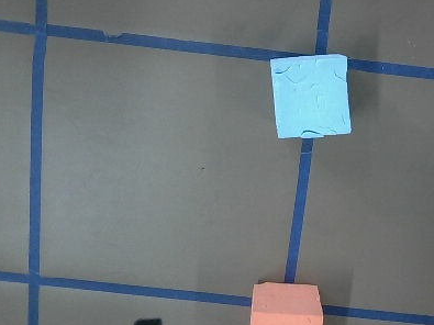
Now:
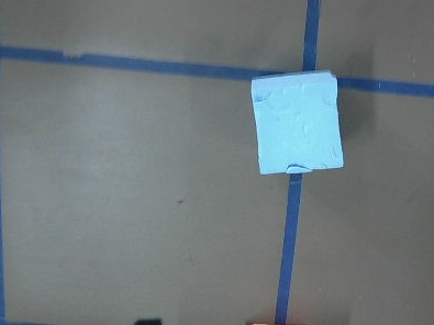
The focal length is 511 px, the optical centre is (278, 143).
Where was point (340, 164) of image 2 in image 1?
[348, 130]
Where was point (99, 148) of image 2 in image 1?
[132, 118]
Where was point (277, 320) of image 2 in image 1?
[287, 279]
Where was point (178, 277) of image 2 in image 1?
[198, 237]
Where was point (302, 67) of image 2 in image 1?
[315, 50]
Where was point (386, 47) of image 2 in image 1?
[389, 33]
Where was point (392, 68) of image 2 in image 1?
[395, 52]
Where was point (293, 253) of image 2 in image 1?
[303, 217]
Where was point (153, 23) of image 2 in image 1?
[184, 7]
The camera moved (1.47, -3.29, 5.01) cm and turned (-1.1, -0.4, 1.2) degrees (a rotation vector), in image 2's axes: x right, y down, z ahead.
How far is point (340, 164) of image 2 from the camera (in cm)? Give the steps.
Same point in image 1: (348, 130)
Lens distortion: small
With the camera's turn undone = (348, 130) rotated by (1.1, 0.4, -1.2) degrees = (351, 119)
Parallax in y = 119 - 164 = -45 px
Pixels from centre = 119 - 143 = -24 px
Depth = (focal length * move down - pixels from centre * move ahead) / parallax = (511 * (-3.29) - (-24) * 5.01) / (-45) = (-1681.19 - (-120.24)) / (-45) = -1560.95 / (-45) = 34.7 cm
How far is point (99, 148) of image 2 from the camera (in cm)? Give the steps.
Same point in image 1: (132, 118)
Lens distortion: small
With the camera's turn undone = (132, 118) rotated by (1.1, 0.4, -1.2) degrees = (135, 111)
Parallax in y = 111 - 148 = -37 px
Pixels from centre = 111 - 143 = -32 px
Depth = (focal length * move down - pixels from centre * move ahead) / parallax = (511 * (-3.29) - (-32) * 5.01) / (-37) = (-1681.19 - (-160.32)) / (-37) = -1520.87 / (-37) = 41.1 cm
